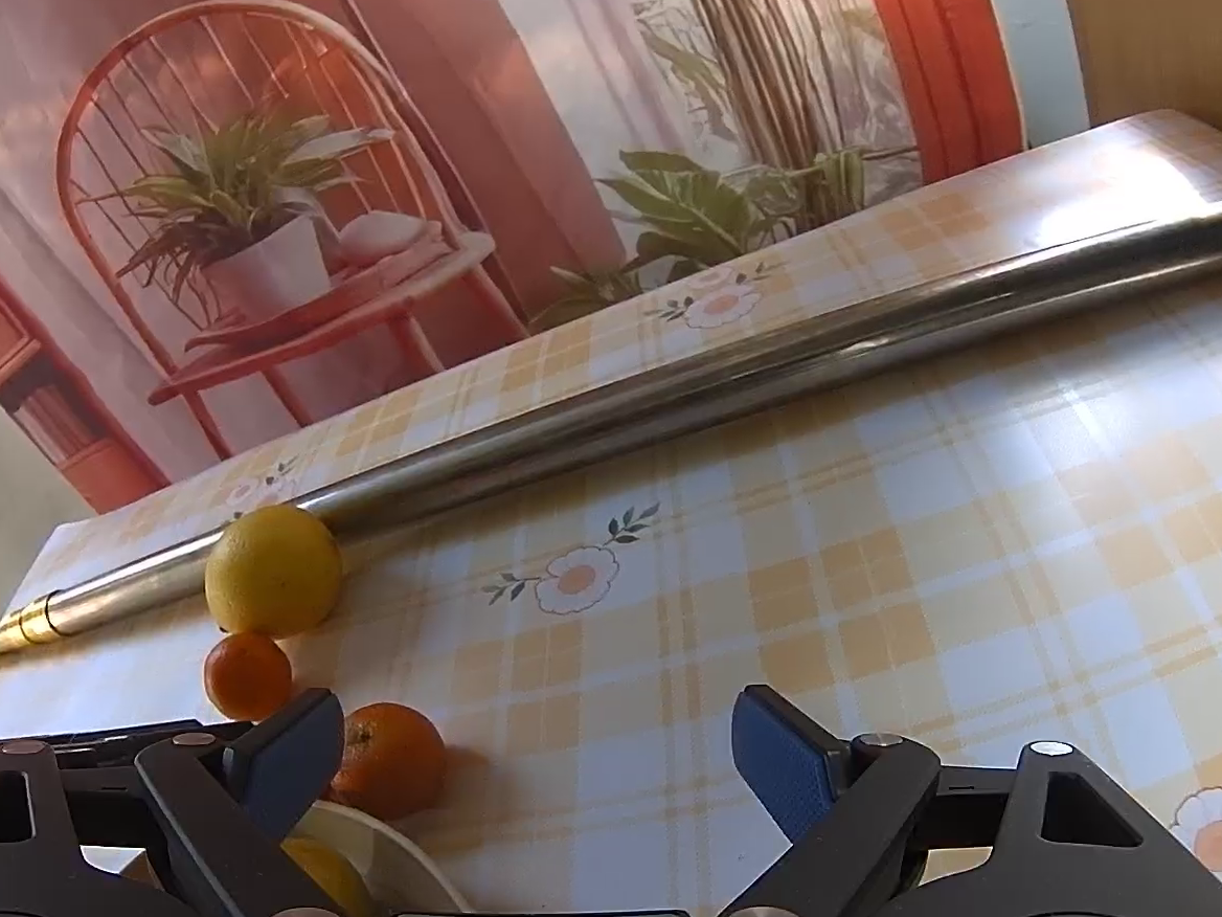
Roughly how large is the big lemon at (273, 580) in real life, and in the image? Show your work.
Actual size ~ 5.3 cm
Edges: (273, 506), (273, 638)
Apparent size = 638 - 506 = 132 px
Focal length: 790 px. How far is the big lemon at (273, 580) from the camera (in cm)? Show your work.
Depth = focal length * actual size / apparent size = 790 * 5.3 / 132 = 31.7 cm
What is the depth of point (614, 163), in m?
0.62
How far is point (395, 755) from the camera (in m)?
0.22
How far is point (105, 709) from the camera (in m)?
0.36
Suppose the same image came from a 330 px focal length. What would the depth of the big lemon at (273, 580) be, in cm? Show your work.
Depth = focal length * actual size / apparent size = 330 * 5.3 / 132 = 13.2 cm
